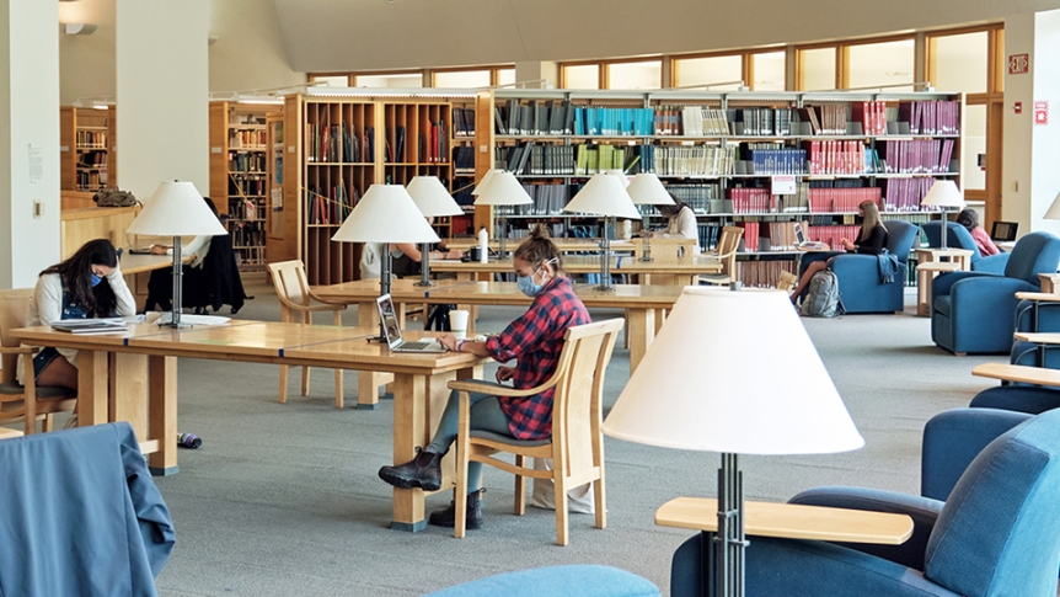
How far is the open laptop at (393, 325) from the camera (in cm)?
490.6
